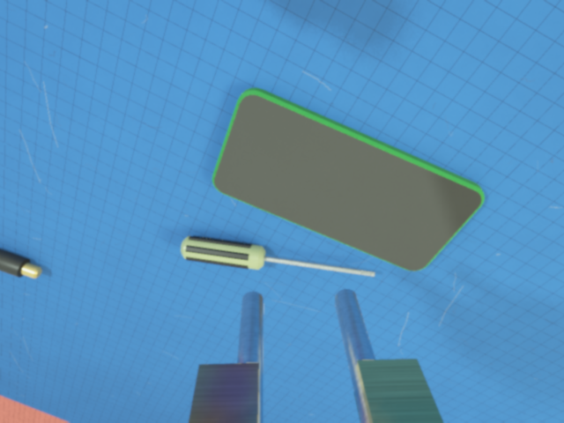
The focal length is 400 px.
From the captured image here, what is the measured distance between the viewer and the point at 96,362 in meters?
0.441

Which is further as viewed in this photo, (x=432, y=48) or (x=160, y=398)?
(x=160, y=398)

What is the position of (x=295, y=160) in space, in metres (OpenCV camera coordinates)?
(0.008, -0.031, 0.246)

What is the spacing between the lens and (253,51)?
8.67 inches

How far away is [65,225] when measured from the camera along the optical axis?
0.322 m

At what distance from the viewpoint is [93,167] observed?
0.284 m

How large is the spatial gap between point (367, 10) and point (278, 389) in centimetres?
35.8

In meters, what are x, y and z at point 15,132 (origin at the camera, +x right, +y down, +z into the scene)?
(-0.187, -0.055, 0.277)

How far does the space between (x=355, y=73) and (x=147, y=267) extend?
0.751ft

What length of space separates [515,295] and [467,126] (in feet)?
0.462

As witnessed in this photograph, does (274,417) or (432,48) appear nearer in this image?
(432,48)

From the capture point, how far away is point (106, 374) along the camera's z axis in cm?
45.2

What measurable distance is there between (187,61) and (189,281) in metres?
0.184

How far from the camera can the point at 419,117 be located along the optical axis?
8.95 inches

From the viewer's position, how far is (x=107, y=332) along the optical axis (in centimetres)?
40.3

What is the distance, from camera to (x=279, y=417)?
1.458ft
